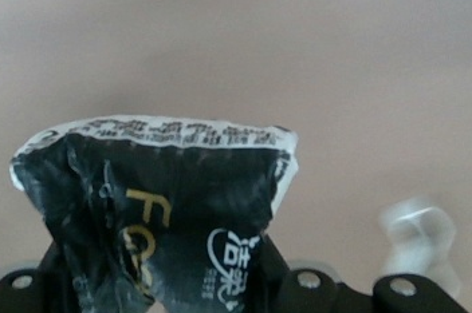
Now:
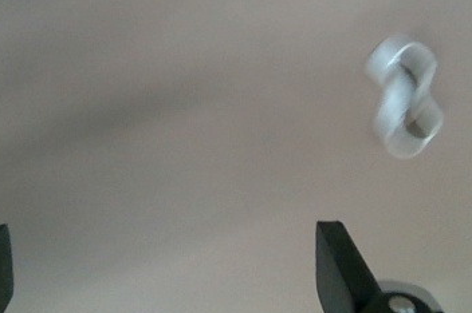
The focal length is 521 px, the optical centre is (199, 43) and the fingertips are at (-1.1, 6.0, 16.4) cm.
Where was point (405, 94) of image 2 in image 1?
[424, 253]
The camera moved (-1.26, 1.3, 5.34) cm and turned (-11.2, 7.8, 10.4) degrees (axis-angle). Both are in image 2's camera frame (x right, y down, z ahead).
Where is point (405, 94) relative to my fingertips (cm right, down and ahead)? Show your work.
In image 1: (424, 253)
Lens distortion: small
Without the rotation = (424, 253) rotated by (11.2, -7.8, -10.4) degrees = (357, 102)
Shift in x = 357 - 405 = -48 px
Pixels from centre = 357 - 199 = 158 px
Depth = (focal length * move right - pixels from centre * move ahead) / shift = (521 * (-1.26) - 158 * 5.34) / (-48) = (-656.46 - 843.72) / (-48) = -1500.18 / (-48) = 31.3 cm
Right of the camera ~ 12.5 cm
Down from the camera ~ 3.1 cm
From the fingertips = (right, down, depth) - fingertips = (12.5, 3.1, 31.3) - (-1.1, 6.0, 16.4) = (13.6, -2.9, 14.9) cm
Between the fingers? no
